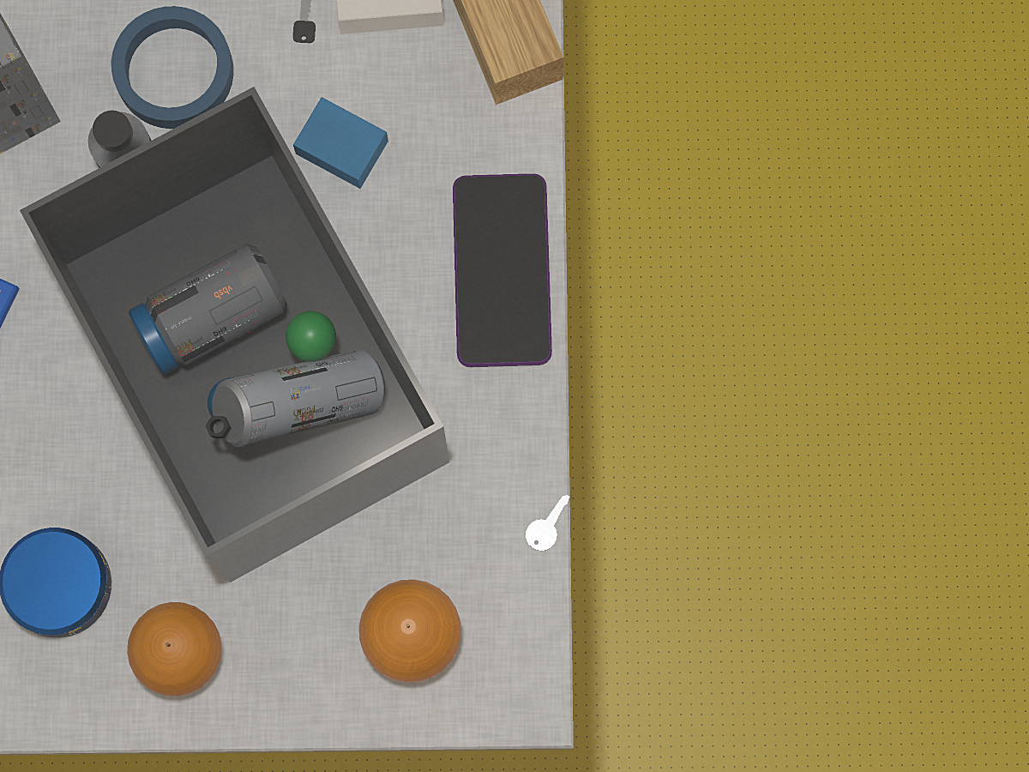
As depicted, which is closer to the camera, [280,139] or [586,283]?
[280,139]

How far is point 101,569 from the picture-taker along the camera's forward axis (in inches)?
78.92

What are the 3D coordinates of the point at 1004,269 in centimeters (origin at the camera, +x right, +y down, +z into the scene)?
(56.3, -13.3, 292.4)

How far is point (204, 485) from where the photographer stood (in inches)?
80.64

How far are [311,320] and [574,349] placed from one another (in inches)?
37.27

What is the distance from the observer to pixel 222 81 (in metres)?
2.09

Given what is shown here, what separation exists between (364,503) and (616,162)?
3.338 ft

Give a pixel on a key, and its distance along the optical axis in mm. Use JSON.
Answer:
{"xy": [545, 528], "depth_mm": 2041}

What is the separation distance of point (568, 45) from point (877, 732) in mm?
865

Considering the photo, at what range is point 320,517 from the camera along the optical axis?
1975 millimetres

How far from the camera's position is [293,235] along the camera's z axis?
208.7 centimetres

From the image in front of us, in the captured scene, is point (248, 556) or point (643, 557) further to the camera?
point (643, 557)

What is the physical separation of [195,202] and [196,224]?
0.02 meters

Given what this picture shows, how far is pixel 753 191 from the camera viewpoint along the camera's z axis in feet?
9.65

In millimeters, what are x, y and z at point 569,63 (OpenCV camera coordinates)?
(64, -376, 2970)

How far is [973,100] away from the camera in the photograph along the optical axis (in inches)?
116.60

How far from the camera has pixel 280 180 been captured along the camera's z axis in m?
2.10

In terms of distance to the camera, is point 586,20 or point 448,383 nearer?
point 448,383
